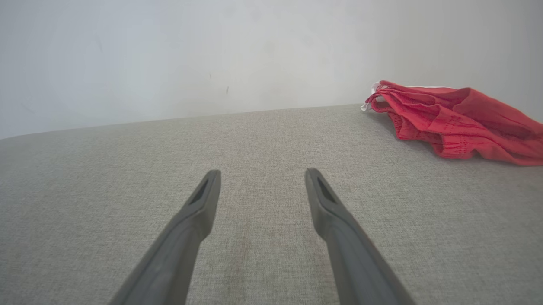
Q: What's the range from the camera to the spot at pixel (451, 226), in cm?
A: 14.8 cm.
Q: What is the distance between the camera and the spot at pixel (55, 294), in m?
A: Its depth is about 0.128 m.
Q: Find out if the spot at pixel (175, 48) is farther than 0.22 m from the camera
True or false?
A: True
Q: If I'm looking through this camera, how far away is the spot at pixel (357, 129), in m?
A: It's roughly 0.275 m from the lens.
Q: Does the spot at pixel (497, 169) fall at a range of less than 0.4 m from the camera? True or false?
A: True
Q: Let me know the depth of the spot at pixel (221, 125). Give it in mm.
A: About 329 mm from the camera.
